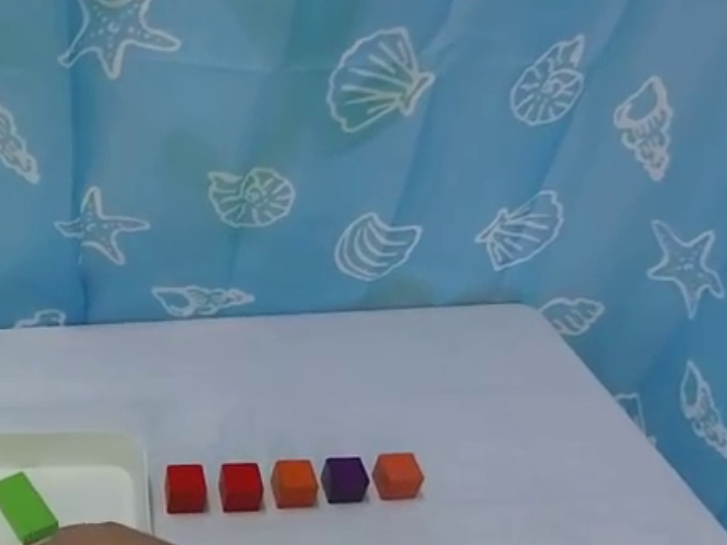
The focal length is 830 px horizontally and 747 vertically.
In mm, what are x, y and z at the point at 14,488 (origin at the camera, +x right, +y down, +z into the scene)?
(-268, 187, 600)

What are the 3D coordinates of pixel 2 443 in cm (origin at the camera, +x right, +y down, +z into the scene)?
(-28.9, 15.4, 62.6)

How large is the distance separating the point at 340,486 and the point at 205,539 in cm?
12.2

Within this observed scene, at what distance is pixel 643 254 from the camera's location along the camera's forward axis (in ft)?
3.024

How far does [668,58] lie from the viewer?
2.707 ft

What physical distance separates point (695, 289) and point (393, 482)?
38.5cm

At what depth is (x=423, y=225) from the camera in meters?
0.859

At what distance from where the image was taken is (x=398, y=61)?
73.1 centimetres

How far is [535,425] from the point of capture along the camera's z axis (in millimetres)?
797

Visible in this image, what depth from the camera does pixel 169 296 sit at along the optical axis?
0.814m

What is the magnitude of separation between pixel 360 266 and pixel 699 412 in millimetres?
343

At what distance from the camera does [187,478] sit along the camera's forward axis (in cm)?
64.3

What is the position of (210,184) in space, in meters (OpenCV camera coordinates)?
(-0.135, -0.088, 0.730)

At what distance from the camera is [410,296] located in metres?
0.925

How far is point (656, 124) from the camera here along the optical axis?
2.821 feet
